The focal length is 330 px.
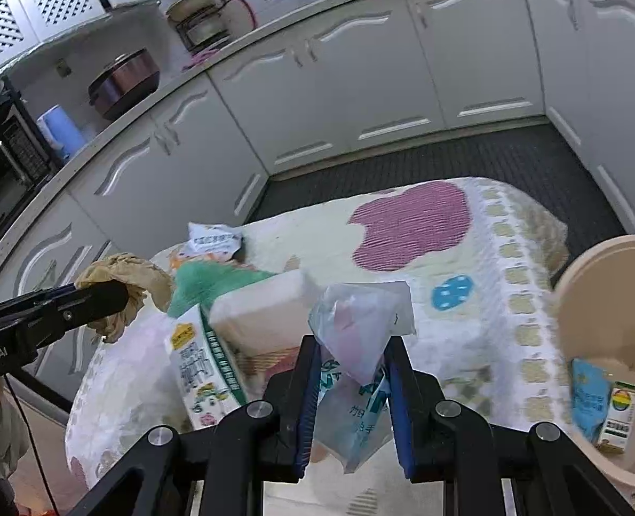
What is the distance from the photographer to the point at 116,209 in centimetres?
86.1

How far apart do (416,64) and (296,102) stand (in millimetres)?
533

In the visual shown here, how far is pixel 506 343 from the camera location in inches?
7.14

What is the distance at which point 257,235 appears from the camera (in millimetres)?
412

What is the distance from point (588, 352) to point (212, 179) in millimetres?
1331

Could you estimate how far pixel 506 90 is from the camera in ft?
3.43

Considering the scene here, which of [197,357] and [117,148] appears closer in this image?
[197,357]

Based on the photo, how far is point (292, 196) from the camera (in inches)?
59.17

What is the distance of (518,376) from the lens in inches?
6.40

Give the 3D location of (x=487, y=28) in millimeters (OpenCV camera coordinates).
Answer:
(604, -863, 876)

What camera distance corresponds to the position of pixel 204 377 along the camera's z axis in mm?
221

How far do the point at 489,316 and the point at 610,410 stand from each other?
13.33 inches

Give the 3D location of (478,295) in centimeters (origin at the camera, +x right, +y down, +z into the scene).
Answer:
(11.5, 2.7, 21.6)

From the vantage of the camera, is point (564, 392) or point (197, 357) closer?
point (564, 392)

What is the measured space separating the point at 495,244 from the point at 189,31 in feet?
6.28

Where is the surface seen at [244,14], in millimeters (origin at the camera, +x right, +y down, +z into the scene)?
(-447, -1372, 1453)

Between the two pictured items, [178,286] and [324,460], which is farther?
[178,286]

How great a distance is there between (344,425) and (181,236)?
1119mm

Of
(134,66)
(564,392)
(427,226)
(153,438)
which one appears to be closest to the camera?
(153,438)

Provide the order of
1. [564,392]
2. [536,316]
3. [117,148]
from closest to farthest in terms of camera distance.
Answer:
[564,392] → [536,316] → [117,148]

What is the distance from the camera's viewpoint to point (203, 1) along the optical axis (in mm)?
1305

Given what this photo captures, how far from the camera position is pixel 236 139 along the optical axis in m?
1.44

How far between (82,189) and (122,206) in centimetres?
15.6
